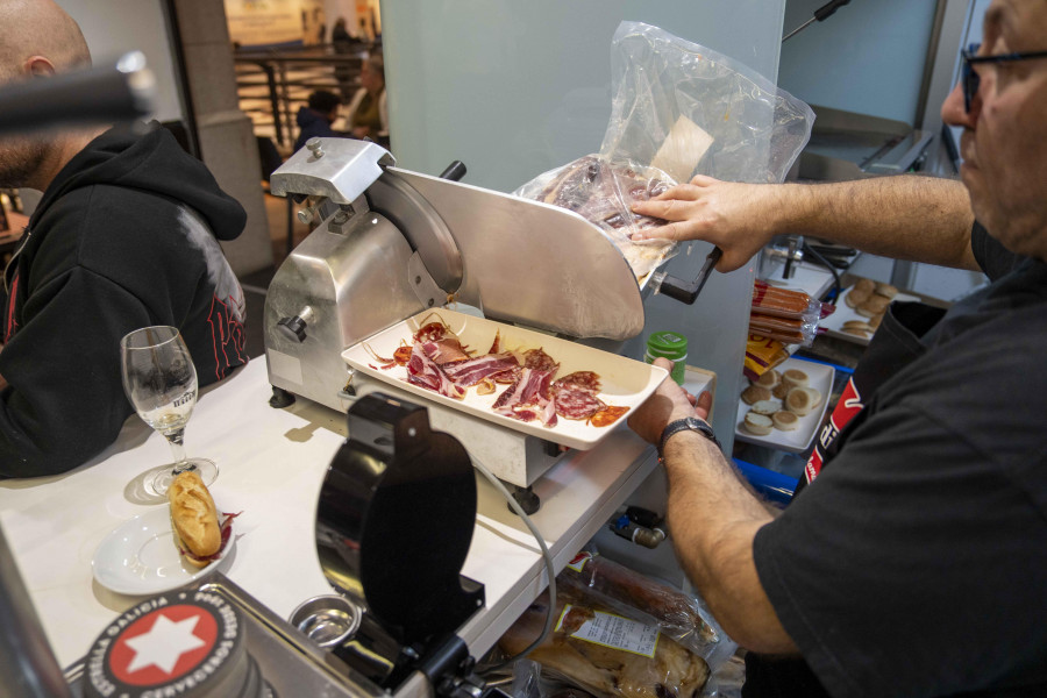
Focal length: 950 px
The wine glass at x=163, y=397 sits 1.10 m from the camera.
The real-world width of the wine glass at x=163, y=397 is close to 0.08 m.
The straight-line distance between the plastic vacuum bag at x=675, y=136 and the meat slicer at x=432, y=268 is 0.40 m.
